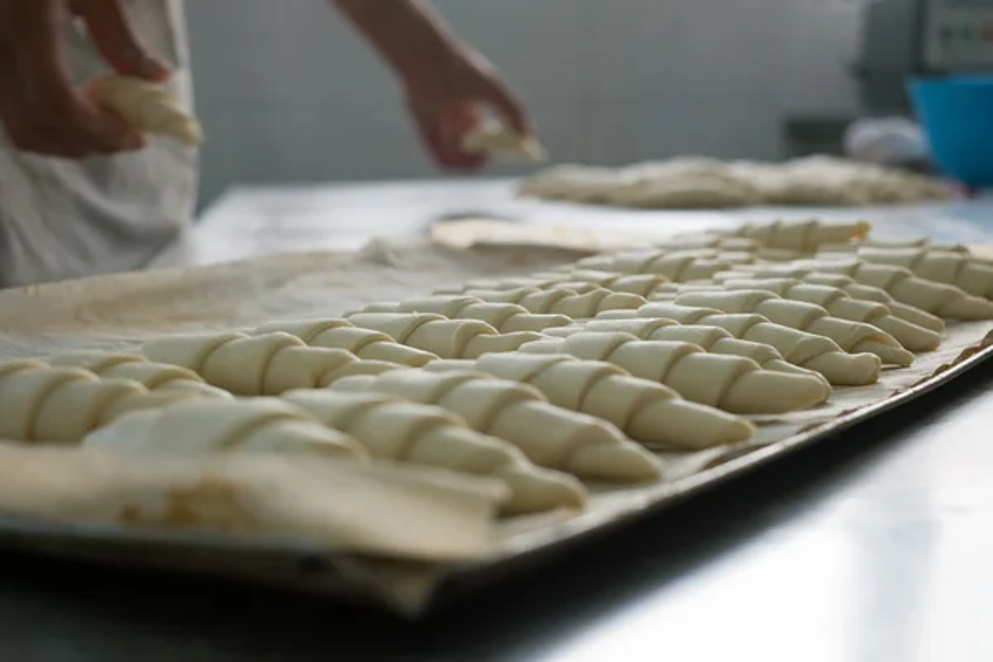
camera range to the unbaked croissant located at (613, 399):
77 cm.
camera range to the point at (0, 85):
100 cm.
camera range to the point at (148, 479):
69 cm.
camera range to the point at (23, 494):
70 cm.
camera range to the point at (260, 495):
68 cm.
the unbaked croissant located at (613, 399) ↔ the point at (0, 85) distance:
39 cm.
